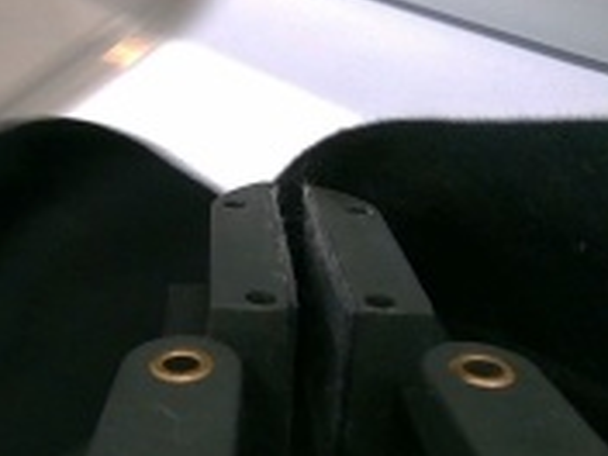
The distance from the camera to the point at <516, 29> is 19.1 cm.
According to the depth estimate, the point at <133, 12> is 22.6 cm from the camera.
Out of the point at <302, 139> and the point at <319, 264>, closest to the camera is the point at <319, 264>.
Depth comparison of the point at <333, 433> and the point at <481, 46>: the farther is the point at <481, 46>.
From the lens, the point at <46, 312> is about 14.9 cm away.
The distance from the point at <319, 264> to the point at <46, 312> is 8.1 cm.
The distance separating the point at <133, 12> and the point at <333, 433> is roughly 17.9 cm.
